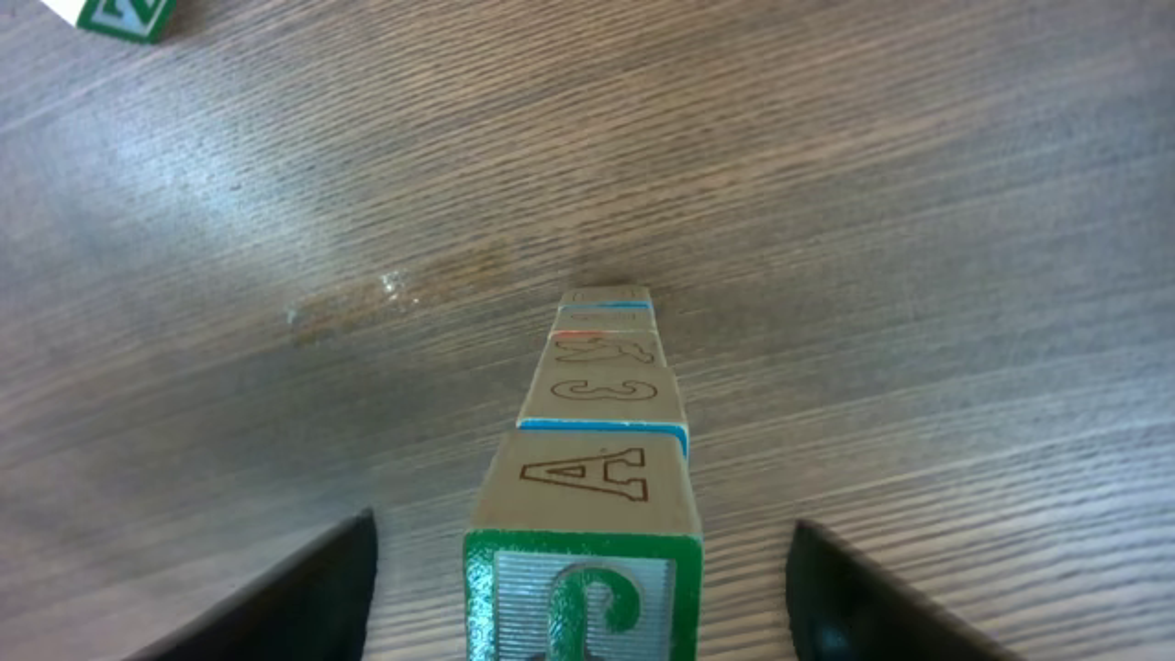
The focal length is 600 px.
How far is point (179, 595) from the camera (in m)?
0.27
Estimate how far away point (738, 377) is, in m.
0.22
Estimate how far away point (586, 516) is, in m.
0.07
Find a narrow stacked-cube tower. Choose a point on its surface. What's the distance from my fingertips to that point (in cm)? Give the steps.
Where the fingertips would meet: pixel (580, 548), depth ~ 9.5 cm
Narrow stacked-cube tower: pixel (584, 526), depth ~ 7.3 cm
Forward = object depth - fingertip depth = 7.3 - 9.5 = -2.2 cm
Right of the fingertips ~ 0.1 cm
Down from the fingertips ~ -1.1 cm
Total distance = sqrt(forward**2 + right**2 + down**2) = sqrt((-2.2)**2 + 0.1**2 + (-1.1)**2) = 2.5 cm
